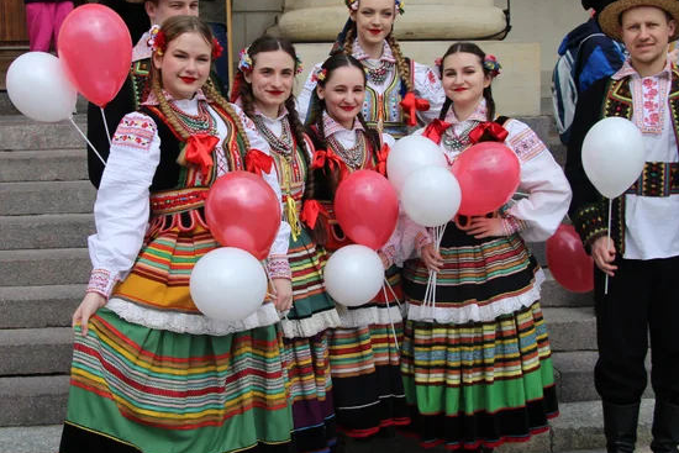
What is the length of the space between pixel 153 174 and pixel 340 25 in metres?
3.12

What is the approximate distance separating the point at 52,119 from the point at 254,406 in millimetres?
1200

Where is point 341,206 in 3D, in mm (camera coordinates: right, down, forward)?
(6, -71, 4111)

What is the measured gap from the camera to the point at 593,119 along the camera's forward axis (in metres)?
4.42

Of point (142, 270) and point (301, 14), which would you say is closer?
point (142, 270)

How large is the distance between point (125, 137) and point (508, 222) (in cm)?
152

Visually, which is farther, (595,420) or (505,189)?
(595,420)

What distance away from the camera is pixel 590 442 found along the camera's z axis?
499cm

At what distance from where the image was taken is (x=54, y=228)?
5969 mm

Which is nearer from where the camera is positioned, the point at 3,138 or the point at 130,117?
the point at 130,117

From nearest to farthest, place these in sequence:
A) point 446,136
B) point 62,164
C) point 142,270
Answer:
1. point 142,270
2. point 446,136
3. point 62,164

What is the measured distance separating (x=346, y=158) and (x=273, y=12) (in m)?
4.91

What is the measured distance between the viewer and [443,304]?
4318 mm

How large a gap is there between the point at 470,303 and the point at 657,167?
2.82 ft

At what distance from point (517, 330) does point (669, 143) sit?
90 centimetres

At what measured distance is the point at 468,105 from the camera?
437cm

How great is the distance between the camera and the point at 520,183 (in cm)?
437

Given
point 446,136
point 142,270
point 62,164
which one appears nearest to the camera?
point 142,270

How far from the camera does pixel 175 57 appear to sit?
374cm

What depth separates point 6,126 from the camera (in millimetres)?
6826

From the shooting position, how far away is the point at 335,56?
4.36 metres

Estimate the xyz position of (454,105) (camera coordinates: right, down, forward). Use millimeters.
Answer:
(441, -465, 4399)

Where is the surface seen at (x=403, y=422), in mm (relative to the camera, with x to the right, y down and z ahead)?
(244, 759, 4468)
